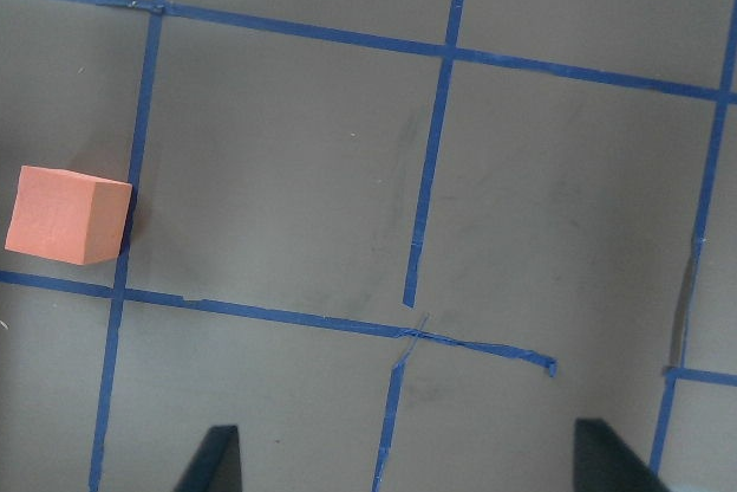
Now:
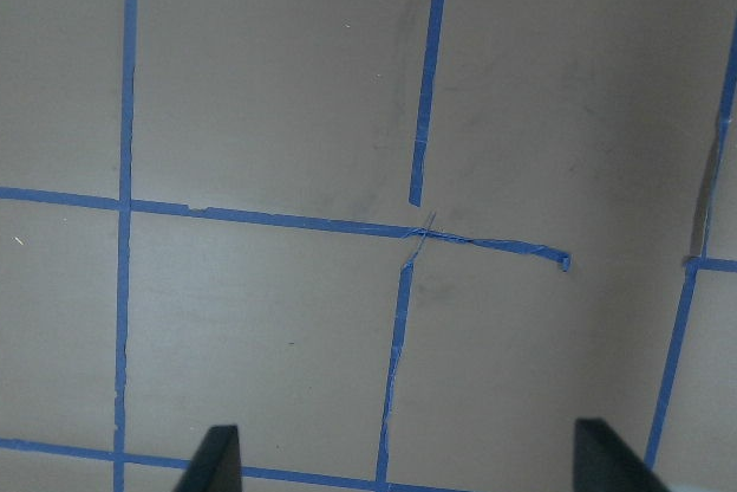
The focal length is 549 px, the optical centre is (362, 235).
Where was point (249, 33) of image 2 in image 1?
[257, 135]
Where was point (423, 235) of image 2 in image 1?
[415, 336]
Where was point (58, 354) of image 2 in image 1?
[31, 444]
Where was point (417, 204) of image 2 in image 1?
[410, 305]
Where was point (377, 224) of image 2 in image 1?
[370, 323]
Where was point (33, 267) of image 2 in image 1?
[16, 352]
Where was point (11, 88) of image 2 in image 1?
[14, 172]
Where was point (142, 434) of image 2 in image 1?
out of view
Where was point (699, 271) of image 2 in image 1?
[678, 381]
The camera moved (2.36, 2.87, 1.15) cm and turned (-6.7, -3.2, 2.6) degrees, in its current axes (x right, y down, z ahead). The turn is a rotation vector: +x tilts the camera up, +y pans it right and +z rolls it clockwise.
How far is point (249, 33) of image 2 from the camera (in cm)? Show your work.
In image 1: (257, 135)
Lens distortion: small
Without the rotation = (257, 135) rotated by (6.7, 3.2, -2.6) degrees = (280, 73)
Shift in y = 73 − 33 = 40 px
Pixels from centre = 73 − 235 = -162 px
Depth = (focal length × move down − pixels from centre × move ahead) ÷ shift = (549 × 2.87 − (-162) × 1.15) ÷ 40 = (1575.63 − (-186.3)) ÷ 40 = 1761.93 ÷ 40 = 44.0 cm
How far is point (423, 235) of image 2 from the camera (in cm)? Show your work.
In image 1: (415, 336)
Lens distortion: small
Without the rotation = (415, 336) rotated by (6.7, 3.2, -2.6) degrees = (448, 268)
Shift in y = 268 − 235 = 33 px
Pixels from centre = 268 − 235 = 33 px
Depth = (focal length × move down − pixels from centre × move ahead) ÷ shift = (549 × 2.87 − 33 × 1.15) ÷ 33 = (1575.63 − 37.95) ÷ 33 = 1537.68 ÷ 33 = 46.6 cm
